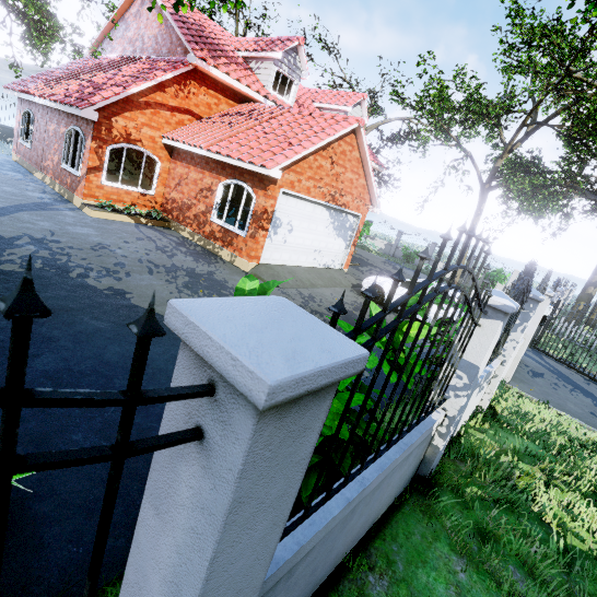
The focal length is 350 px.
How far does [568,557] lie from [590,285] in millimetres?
20117

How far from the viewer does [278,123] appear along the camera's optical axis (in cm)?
1255

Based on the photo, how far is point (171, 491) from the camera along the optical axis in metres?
1.07

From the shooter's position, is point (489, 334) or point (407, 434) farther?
point (489, 334)

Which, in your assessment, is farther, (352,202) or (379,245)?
(379,245)

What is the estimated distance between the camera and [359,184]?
1392 centimetres

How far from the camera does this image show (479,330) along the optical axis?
138 inches

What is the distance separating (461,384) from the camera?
3641 mm

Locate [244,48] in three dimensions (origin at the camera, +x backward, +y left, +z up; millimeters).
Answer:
(-16705, 2606, 12161)

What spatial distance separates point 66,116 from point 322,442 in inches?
635

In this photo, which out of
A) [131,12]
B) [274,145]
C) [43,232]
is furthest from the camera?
[131,12]

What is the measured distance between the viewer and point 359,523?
281cm

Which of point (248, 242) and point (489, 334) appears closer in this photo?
point (489, 334)

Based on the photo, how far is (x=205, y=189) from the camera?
12823 millimetres

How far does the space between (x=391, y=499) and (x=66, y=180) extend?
50.9 feet

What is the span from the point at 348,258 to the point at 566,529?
1253cm

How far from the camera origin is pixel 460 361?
143 inches

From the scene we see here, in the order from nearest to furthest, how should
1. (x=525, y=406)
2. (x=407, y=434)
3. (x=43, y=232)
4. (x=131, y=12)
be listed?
(x=407, y=434), (x=525, y=406), (x=43, y=232), (x=131, y=12)

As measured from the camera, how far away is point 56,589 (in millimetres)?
2447

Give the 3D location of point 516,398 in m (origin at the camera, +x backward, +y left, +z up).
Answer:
(-7.65, -4.83, -2.20)

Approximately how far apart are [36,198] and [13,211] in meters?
2.63

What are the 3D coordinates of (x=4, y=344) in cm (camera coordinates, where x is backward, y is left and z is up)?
(-460, 373, -58)

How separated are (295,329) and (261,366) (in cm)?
18
